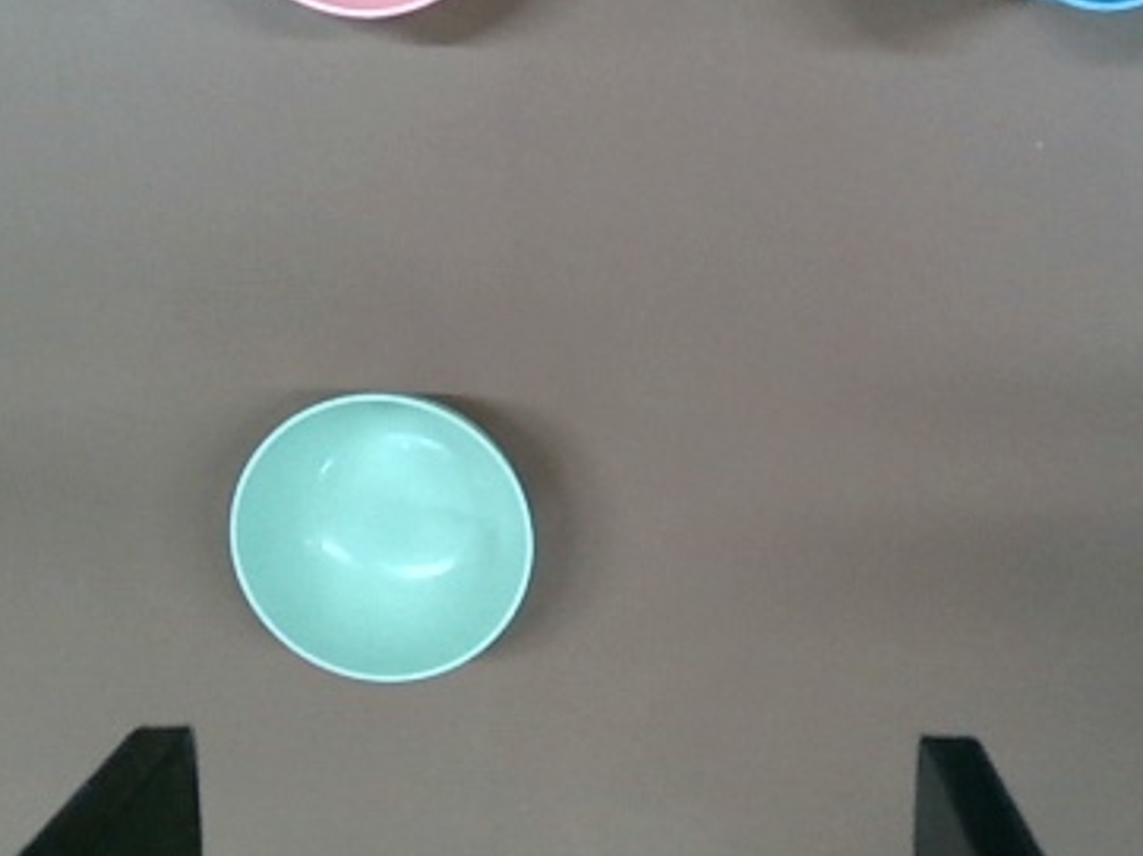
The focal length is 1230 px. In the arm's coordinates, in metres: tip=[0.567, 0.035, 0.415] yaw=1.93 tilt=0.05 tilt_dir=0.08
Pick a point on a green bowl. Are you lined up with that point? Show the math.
Green bowl: at (383, 535)
Where the gripper would land: (628, 303)
Offset right in the image: about -0.119 m
Offset up in the image: about -0.111 m
Image right, in the arm's axes = (cos(yaw), sin(yaw)) = (cos(1.93), sin(1.93)) = (-0.352, 0.936)
Image up, in the arm's axes = (-sin(yaw), cos(yaw)) = (-0.936, -0.352)
Move = offset right * image right + offset up * image up = -0.119 * (-0.352, 0.936) + (-0.111) * (-0.936, -0.352) = (0.146, -0.072) m
Target = tip + move = (0.567, 0.035) + (0.146, -0.072) = (0.713, -0.037) m
Length of the move = sqrt(0.146^2 + (-0.072)^2) = 0.163 m
Lined up (within 0.02 m)? 0.163 >= 0.02, so no
